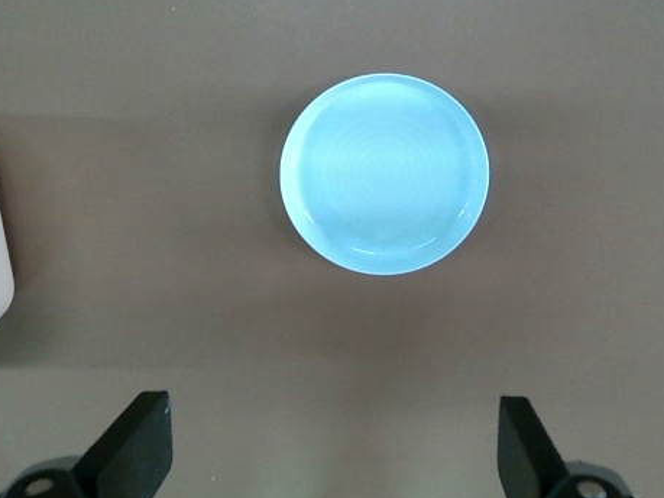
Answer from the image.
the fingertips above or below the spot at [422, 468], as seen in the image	above
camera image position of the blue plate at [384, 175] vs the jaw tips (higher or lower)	higher
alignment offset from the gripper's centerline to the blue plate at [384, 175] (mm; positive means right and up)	(21, 46)
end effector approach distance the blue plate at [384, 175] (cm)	35.3
